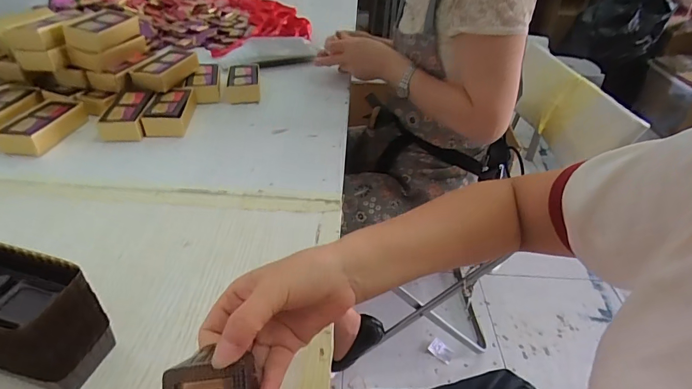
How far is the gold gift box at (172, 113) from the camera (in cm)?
63.2
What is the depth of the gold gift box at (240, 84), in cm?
74.0
